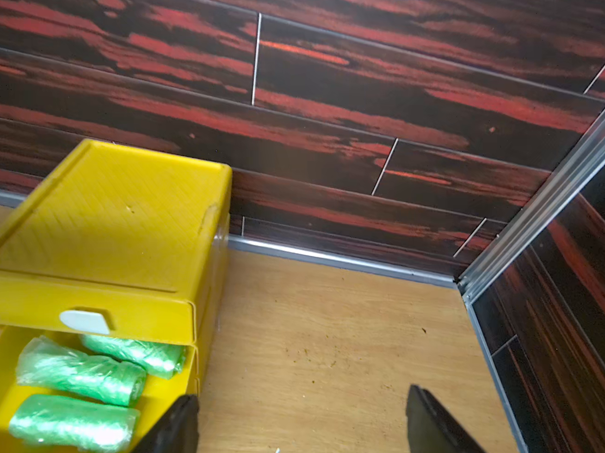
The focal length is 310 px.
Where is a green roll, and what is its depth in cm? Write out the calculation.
Pixel: (54, 420)
Endpoints: (13, 415), (133, 431)
Span in the image = sqrt((133 - 13)^2 + (431 - 415)^2) = 121 px
Real span: about 10.5 cm
Depth = focal length * real span / span in the image = 310 * 10.5 / 121 = 26.9 cm
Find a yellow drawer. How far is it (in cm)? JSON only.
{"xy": [112, 241], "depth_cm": 29.7}
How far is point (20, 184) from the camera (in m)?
0.60
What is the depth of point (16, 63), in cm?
45.5
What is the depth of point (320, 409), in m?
0.45
